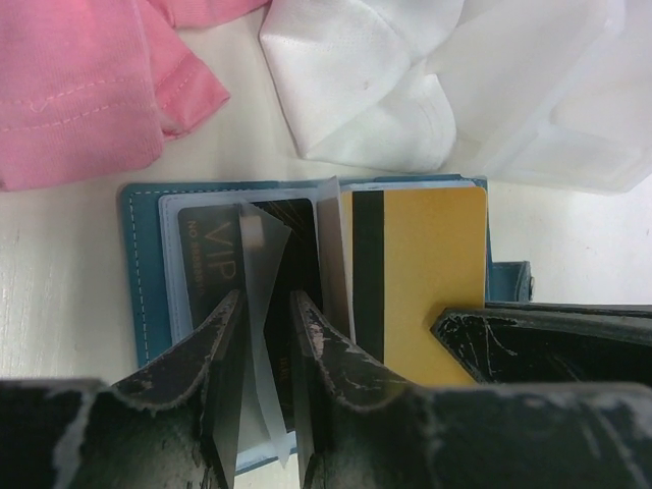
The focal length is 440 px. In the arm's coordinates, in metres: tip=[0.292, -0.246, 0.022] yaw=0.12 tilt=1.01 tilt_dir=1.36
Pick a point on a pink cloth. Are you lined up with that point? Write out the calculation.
Pink cloth: at (11, 94)
Spot straight below the gripper: (261, 300)
Gap right in the picture: about -0.074 m
Gap up in the picture: about 0.050 m
Picture right, in the arm's axes = (cos(yaw), sin(yaw)) = (cos(0.12), sin(0.12)) = (0.993, 0.120)
Picture up, in the arm's axes = (-sin(yaw), cos(yaw)) = (-0.120, 0.993)
Move = gap right * picture right + gap up * picture up = -0.074 * (0.993, 0.120) + 0.050 * (-0.120, 0.993) = (-0.079, 0.041) m
New position = tip + move = (0.292, -0.246) + (-0.079, 0.041) = (0.213, -0.205) m
Length of the move = sqrt((-0.079)^2 + 0.041^2) = 0.089 m
Lined up (within 0.02 m)? 0.089 >= 0.02, so no
